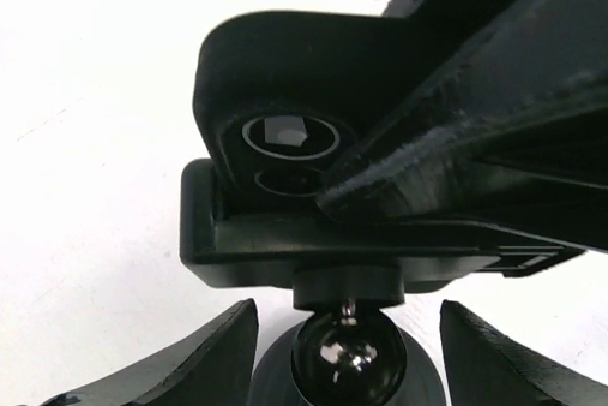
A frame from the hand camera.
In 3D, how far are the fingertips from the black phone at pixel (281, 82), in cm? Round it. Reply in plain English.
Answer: Something like 9 centimetres.
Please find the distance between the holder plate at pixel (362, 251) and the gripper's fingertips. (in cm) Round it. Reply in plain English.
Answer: I'd put it at 5 centimetres.
